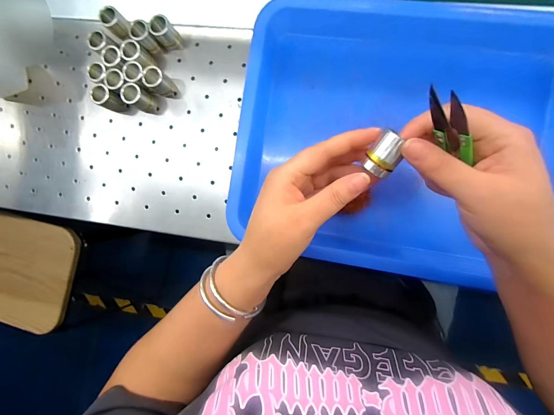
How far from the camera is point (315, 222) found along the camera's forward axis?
0.199 meters

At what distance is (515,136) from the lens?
0.165m

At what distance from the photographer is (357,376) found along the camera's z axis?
21.3cm

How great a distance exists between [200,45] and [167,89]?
0.213 feet

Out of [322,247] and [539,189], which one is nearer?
[539,189]

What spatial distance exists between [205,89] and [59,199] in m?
0.233

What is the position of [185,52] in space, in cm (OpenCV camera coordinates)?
(-11.0, -18.6, 33.4)

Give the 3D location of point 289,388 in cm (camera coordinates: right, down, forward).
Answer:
(0.9, 13.3, 20.4)

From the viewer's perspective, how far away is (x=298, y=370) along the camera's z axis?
0.216 meters

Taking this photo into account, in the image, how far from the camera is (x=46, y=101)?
1.158 ft

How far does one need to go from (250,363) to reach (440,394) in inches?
5.57

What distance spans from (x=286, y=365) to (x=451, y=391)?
0.394 feet

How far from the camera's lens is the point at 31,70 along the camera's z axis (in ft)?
1.150

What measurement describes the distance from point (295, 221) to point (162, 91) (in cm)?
24.0

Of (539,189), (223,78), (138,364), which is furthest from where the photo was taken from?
(223,78)

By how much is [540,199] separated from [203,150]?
0.298m

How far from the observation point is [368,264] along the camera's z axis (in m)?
0.289

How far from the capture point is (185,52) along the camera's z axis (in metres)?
0.334

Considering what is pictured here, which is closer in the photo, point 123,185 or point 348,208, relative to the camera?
point 348,208

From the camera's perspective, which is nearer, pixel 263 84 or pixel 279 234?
pixel 279 234

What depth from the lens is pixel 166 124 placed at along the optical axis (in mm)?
331

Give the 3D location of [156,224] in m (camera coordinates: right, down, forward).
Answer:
(-0.145, 0.021, 0.336)

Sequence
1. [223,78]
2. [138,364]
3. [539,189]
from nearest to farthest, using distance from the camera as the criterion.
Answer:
[539,189] → [138,364] → [223,78]
